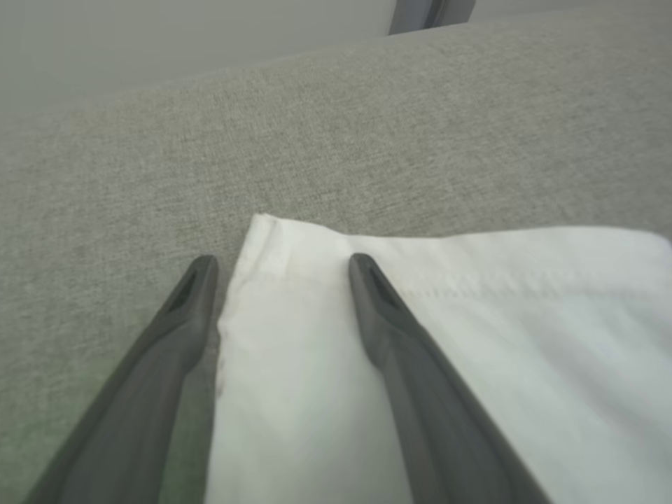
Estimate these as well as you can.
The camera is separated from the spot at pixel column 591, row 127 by 139 millimetres.
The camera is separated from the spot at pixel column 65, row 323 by 92 millimetres.
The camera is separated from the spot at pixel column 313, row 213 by 114 millimetres.
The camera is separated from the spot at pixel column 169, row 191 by 116 millimetres.
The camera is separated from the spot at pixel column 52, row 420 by 81 millimetres.
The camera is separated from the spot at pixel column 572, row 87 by 151 millimetres.
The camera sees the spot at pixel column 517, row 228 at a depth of 115 millimetres.
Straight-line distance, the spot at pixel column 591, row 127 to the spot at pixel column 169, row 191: 161 millimetres.
